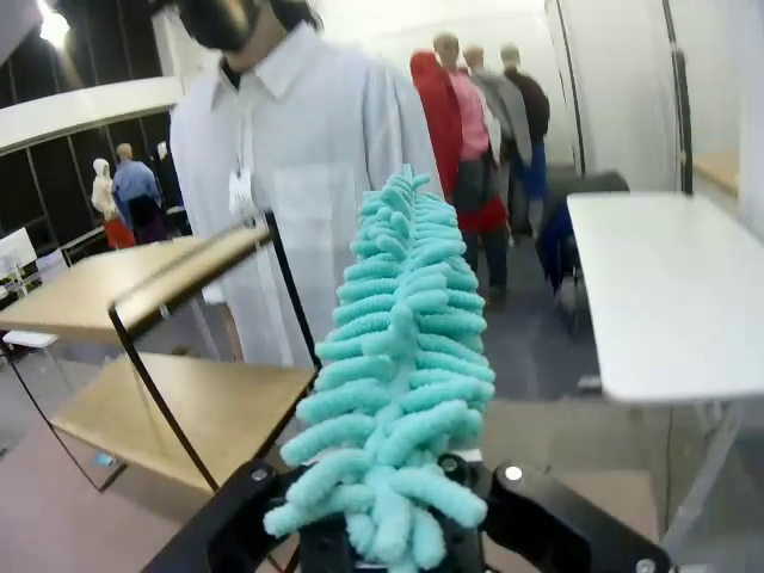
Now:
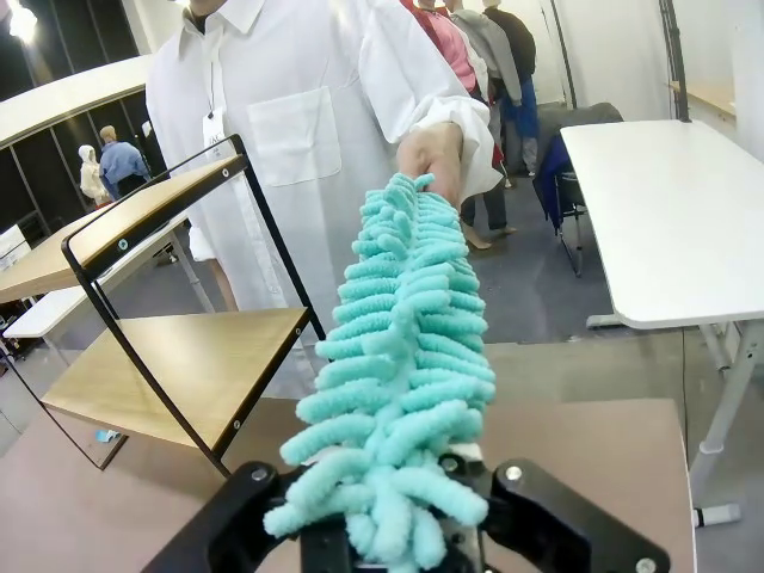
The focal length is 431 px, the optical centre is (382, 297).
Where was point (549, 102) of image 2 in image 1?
[559, 163]
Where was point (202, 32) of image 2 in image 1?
[236, 88]
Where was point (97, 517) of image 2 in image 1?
[95, 536]
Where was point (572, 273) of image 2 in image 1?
[567, 336]
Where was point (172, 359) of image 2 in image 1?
[186, 403]
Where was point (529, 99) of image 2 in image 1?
[539, 162]
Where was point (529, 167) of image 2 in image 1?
[533, 228]
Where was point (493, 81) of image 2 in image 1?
[506, 141]
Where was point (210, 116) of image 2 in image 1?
[238, 174]
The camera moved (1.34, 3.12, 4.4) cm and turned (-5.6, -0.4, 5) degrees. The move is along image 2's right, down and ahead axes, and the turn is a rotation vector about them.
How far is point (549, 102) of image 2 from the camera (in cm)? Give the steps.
Match in image 1: (559, 163)
Lens distortion: too large to triangulate
Depth ≈ 399.8 cm
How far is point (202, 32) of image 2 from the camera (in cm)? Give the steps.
Match in image 1: (236, 88)
Lens distortion: too large to triangulate
Depth ≈ 52.8 cm
